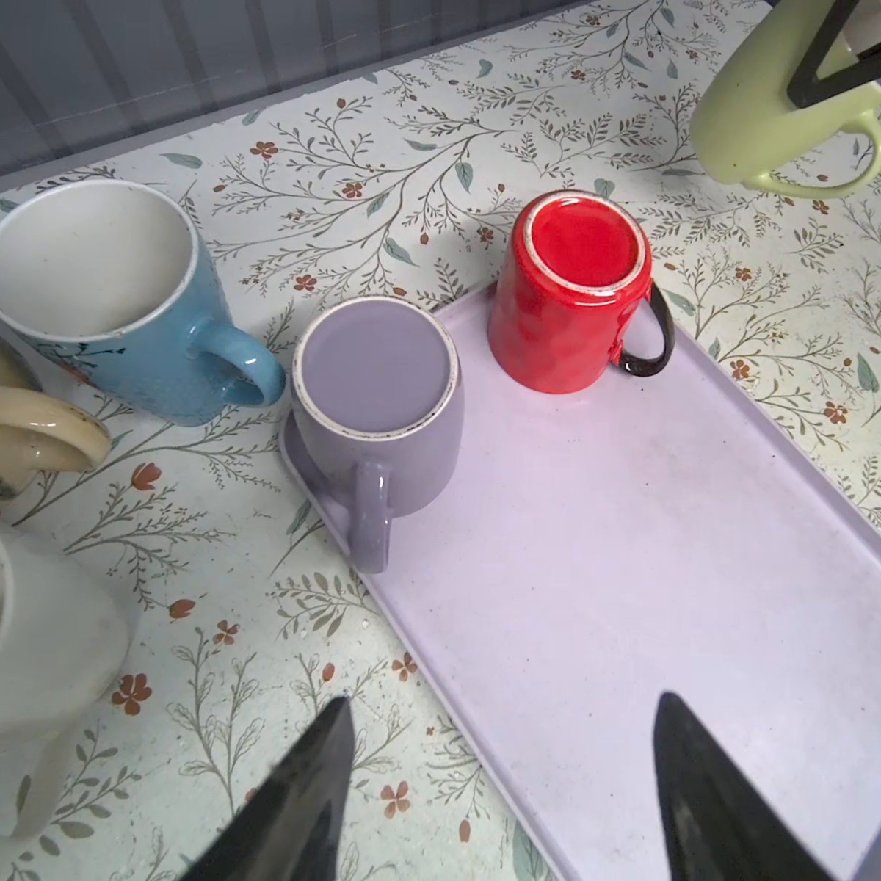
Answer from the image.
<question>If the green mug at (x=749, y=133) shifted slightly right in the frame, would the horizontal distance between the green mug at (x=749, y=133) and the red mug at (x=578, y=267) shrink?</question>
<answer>No.</answer>
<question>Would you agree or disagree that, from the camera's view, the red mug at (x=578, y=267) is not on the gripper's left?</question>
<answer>Agree.</answer>
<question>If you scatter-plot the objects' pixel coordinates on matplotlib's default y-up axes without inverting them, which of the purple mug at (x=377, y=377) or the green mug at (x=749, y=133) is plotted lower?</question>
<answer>The green mug.</answer>
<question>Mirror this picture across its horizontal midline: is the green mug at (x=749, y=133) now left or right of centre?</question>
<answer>Right.</answer>
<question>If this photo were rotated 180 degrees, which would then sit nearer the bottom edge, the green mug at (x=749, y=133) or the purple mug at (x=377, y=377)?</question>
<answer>The green mug.</answer>
